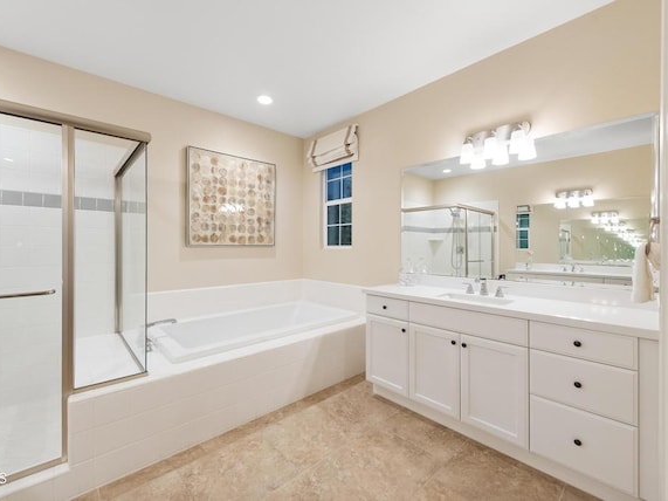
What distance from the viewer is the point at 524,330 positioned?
5.68 ft

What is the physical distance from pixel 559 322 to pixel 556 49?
1.69 meters

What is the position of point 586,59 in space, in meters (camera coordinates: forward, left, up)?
(1.95, -1.50, 1.14)

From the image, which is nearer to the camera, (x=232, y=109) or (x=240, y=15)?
(x=240, y=15)

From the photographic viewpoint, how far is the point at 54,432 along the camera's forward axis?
5.62 feet

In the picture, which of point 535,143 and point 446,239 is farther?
point 446,239

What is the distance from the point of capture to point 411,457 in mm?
1872

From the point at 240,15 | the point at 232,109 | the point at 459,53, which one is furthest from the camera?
the point at 232,109

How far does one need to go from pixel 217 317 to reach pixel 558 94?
3180mm

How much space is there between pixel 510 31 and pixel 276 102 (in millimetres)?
1883

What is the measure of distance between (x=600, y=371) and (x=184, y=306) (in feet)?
9.88

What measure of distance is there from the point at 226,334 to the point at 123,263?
3.57 ft

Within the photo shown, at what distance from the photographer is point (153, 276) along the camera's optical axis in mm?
2889

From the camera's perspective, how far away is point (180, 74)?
8.30 ft

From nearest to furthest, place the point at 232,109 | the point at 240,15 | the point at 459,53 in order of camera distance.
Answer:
the point at 240,15
the point at 459,53
the point at 232,109

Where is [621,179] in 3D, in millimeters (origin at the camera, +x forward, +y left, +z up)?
(1892, -1656, 408)

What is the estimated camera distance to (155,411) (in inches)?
71.6

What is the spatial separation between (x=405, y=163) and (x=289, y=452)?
238 cm

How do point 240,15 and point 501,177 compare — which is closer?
point 240,15

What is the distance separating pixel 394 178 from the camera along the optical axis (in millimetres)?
3013

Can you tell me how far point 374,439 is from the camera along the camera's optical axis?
203cm

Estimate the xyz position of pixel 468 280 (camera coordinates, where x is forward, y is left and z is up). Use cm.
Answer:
(254, -104, -23)

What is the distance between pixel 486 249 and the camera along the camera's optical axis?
7.99 feet
